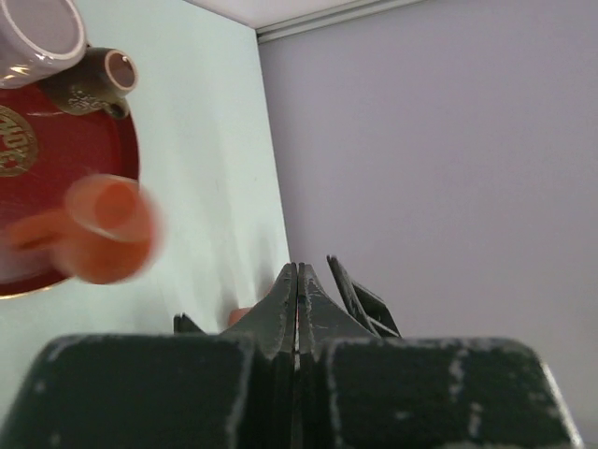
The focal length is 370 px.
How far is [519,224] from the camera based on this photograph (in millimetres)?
776

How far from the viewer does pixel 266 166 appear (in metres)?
0.85

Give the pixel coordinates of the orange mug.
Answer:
(107, 229)

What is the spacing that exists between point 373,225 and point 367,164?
15.1 centimetres

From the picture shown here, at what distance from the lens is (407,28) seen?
29.53 inches

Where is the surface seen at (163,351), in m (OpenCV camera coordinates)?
(-0.013, 0.011, 0.033)

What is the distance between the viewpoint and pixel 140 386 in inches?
1.23

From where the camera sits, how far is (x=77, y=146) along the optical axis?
1.396ft

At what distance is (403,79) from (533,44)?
0.24 meters

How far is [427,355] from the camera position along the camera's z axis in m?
0.03

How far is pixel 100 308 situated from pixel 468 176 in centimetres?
72.8

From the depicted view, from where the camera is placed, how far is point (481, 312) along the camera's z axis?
2.819ft

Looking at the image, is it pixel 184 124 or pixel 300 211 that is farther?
pixel 300 211

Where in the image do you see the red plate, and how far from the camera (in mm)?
(65, 151), 413 mm

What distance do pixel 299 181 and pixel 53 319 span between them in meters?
0.64

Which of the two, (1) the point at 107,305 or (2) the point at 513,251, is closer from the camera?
(1) the point at 107,305

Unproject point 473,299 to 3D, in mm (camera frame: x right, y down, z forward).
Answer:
(404, 171, 858)

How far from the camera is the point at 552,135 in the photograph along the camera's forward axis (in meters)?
0.71

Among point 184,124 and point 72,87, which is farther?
point 184,124
